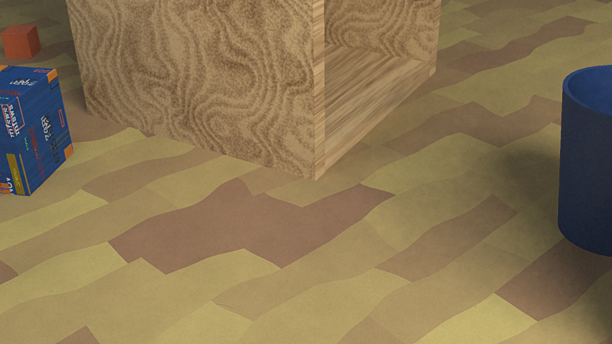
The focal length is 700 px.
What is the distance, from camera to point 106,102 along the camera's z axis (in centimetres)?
62.2

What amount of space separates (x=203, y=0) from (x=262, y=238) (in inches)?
7.13

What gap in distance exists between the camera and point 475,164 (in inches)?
21.77

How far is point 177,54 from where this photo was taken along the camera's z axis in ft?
1.806

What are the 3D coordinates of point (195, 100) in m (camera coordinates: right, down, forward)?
(-0.089, -0.058, 0.563)

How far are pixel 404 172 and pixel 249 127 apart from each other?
0.126 m

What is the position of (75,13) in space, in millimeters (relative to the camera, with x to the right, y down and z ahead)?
(-195, -134, 590)

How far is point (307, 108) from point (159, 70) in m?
0.140

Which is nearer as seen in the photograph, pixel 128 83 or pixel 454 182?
pixel 454 182

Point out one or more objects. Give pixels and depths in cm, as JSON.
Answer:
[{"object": "block", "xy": [20, 41], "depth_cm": 75.9}]

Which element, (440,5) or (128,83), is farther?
(440,5)

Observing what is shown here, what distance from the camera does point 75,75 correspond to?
725mm

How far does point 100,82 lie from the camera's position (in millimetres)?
614

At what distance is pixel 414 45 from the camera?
698mm

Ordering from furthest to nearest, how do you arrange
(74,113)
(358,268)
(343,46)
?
(343,46) > (74,113) > (358,268)

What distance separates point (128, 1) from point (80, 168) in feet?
0.452

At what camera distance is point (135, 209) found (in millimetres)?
506

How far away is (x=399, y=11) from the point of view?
68.9cm
